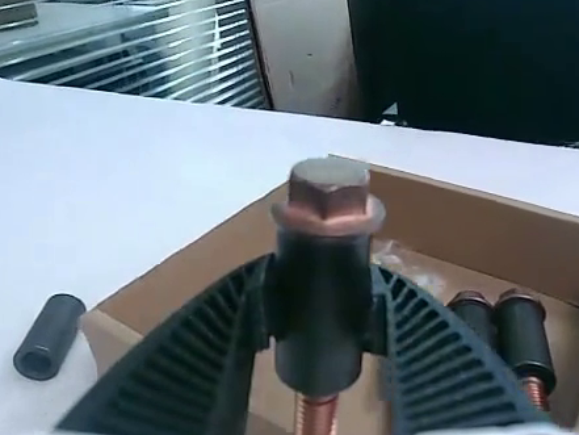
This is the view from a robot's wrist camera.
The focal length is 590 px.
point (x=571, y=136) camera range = 676 millimeters.
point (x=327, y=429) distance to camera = 131 millimeters.
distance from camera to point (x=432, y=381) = 90 millimeters.
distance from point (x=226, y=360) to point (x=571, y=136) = 685 millimeters.
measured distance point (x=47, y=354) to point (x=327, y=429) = 155 millimeters.
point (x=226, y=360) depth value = 96 millimeters.
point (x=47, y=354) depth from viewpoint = 247 millimeters.
